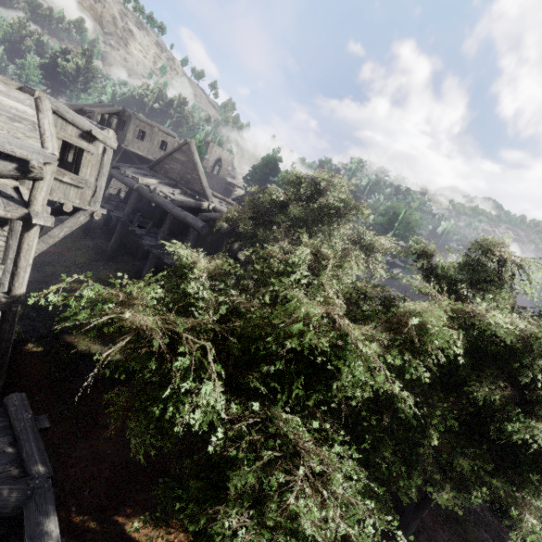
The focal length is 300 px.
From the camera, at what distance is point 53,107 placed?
9018 mm

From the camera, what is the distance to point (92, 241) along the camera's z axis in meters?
21.2

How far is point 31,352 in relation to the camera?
1116 cm

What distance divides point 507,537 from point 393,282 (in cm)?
3701

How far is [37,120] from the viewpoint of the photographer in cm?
819

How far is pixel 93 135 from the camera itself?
10113 millimetres

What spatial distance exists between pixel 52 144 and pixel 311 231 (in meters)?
10.2

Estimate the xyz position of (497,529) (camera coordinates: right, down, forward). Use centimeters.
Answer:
(811, 927, 1118)

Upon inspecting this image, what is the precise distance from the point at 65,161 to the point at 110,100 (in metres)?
80.0

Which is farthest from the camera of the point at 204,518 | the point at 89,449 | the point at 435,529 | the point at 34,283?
the point at 34,283

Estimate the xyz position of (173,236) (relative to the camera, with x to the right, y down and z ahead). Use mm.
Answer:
(-6370, -2273, 19103)

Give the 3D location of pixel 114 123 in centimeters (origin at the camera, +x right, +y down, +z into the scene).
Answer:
(-1803, -1699, 3308)

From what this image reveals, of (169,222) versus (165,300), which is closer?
(165,300)

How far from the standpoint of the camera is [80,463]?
835 centimetres

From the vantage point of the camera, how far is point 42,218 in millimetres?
7874

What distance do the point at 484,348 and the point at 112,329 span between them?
21.4 feet

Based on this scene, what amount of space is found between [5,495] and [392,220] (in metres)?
29.4

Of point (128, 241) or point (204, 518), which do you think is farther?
point (128, 241)

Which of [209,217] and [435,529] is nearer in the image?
[435,529]

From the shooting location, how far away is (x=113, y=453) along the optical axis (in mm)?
8869

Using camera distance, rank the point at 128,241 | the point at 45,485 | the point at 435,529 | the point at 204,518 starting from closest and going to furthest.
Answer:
the point at 204,518 → the point at 45,485 → the point at 435,529 → the point at 128,241

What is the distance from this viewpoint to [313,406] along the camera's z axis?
5.11 meters

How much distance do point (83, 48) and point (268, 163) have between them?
43.6 m
